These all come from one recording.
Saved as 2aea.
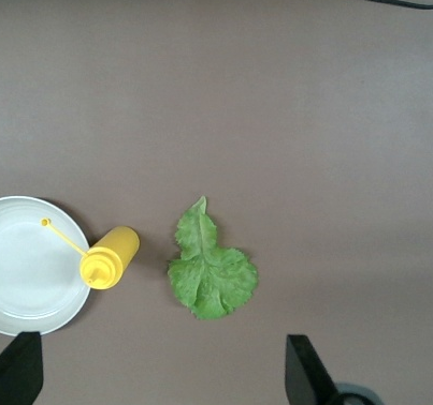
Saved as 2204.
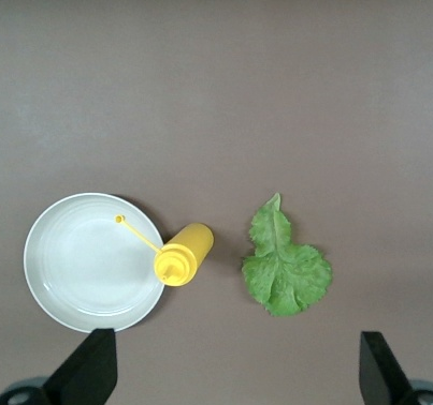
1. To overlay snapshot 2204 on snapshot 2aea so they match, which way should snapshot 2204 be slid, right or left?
left
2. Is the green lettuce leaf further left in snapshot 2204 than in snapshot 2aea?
no
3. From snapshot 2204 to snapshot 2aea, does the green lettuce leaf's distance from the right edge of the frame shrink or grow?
grow
